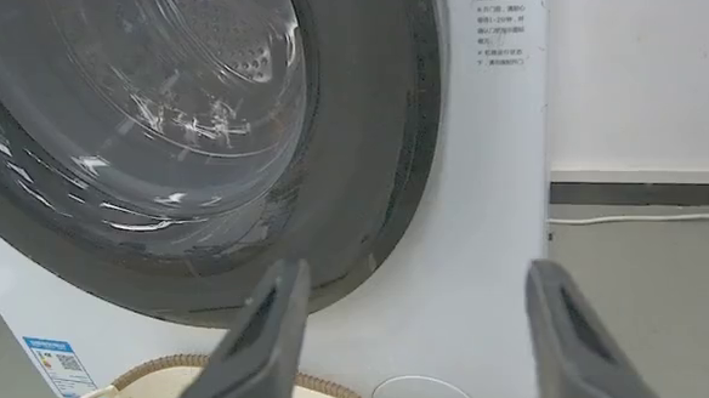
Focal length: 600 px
(1) What distance separates point 414,307 from the camera?
Solution: 51.9 centimeters.
(2) What distance separates point 403,307 from the camera?
Solution: 52.4 centimeters.
(3) What distance separates point 571,119 from the camera?
Solution: 94.9 centimeters.
(4) What distance separates the door at 368,55 from the camera?
Solution: 36.8 centimeters.
(5) What distance separates point 79,45 from the camera?
Solution: 52.7 centimeters.
